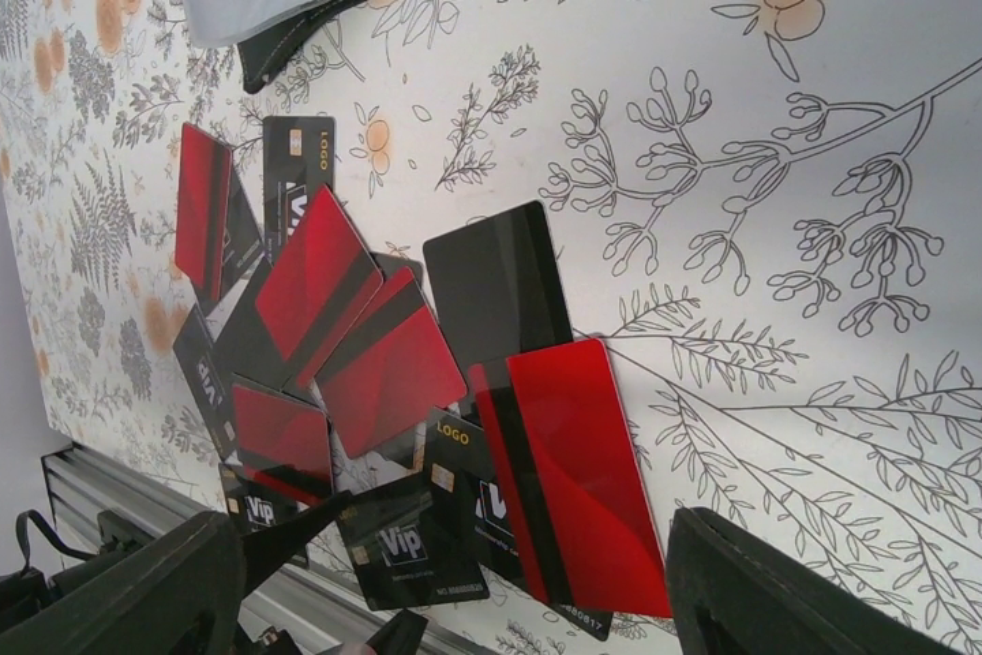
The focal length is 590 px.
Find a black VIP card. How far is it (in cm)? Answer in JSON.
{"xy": [415, 572], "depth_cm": 25.0}
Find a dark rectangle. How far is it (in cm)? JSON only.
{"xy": [491, 266], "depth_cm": 19.5}
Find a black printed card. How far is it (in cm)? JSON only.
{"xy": [460, 467], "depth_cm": 22.0}
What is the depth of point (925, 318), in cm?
12.1
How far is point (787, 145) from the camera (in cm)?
13.2
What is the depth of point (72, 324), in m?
0.522
